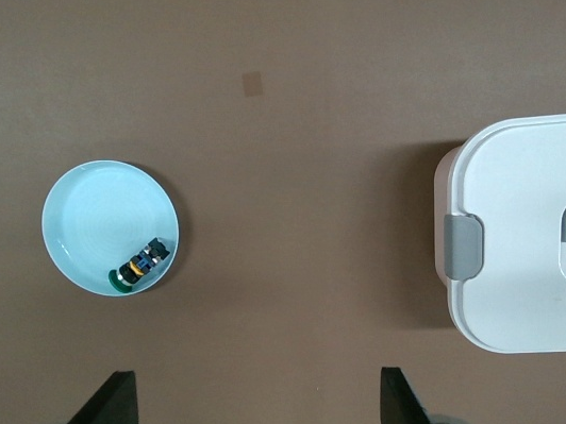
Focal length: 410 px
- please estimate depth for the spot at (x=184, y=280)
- 57.7 cm.
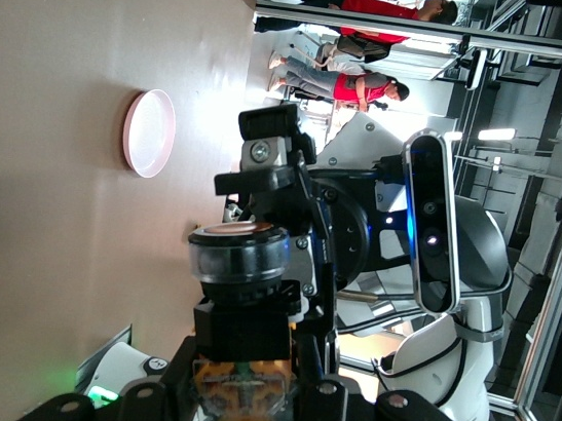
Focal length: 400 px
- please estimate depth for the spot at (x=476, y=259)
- 31.1 cm.
